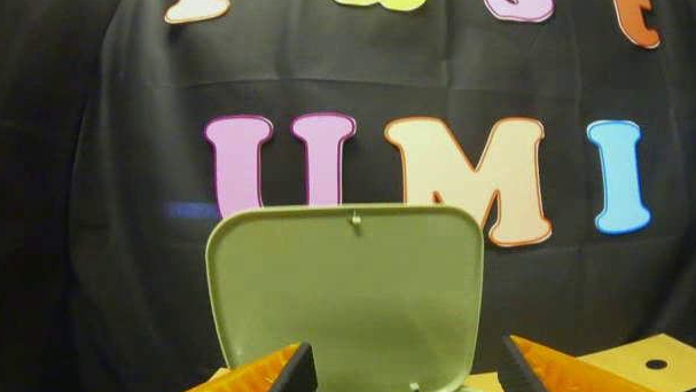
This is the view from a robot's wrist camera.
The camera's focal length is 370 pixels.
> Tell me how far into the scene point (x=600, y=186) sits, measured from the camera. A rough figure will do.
About 65 cm
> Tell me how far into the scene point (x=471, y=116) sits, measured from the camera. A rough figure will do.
About 66 cm
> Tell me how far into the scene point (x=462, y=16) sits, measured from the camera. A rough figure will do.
About 67 cm
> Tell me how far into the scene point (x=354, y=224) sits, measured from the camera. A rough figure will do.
About 22 cm
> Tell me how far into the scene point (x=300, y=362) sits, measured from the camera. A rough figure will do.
About 13 cm
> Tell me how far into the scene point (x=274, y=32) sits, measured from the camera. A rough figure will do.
About 66 cm
